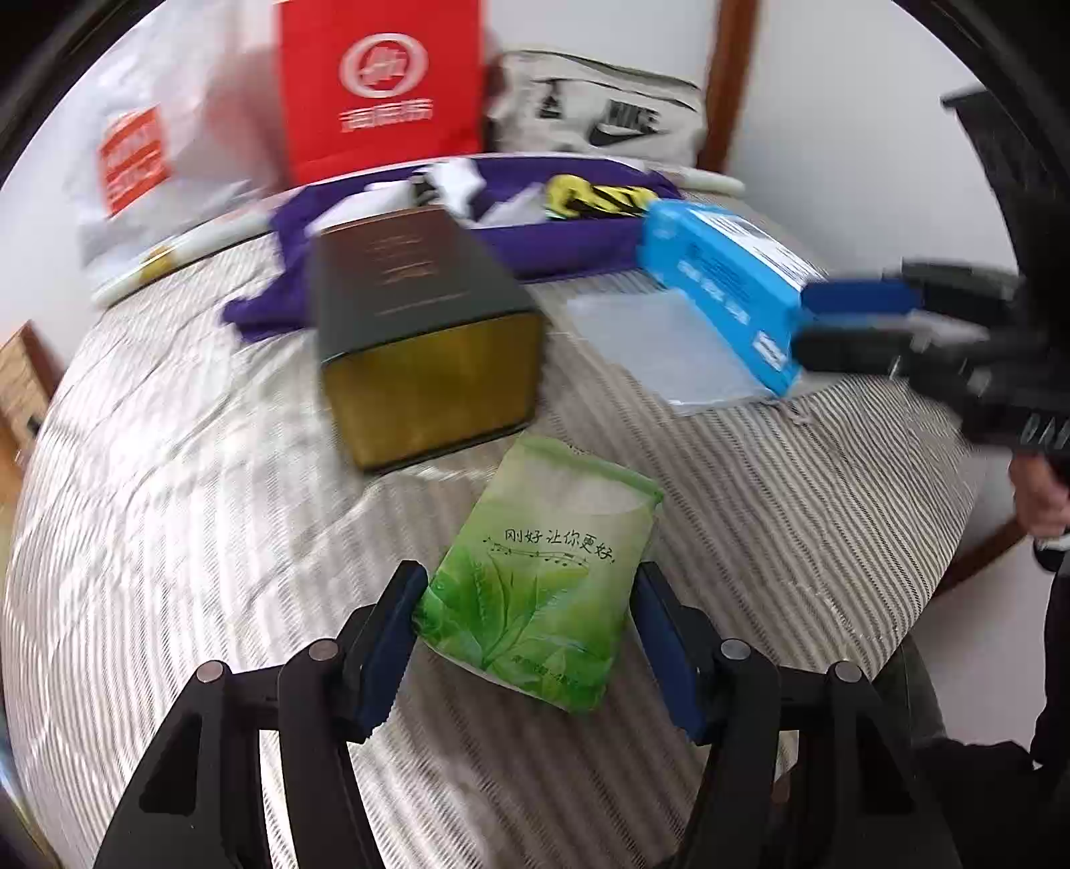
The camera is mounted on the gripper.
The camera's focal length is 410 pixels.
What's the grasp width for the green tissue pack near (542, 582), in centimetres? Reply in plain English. The width across the green tissue pack near (542, 582) works out to 5.3cm.
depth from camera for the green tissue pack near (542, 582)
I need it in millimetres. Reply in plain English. The camera sees the green tissue pack near (542, 582) at a depth of 110mm.
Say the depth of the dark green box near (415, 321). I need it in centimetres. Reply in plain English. The dark green box near (415, 321) is at a depth of 13.0cm.
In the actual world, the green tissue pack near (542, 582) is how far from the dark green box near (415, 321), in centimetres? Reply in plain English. distance from the green tissue pack near (542, 582) to the dark green box near (415, 321) is roughly 9.4cm
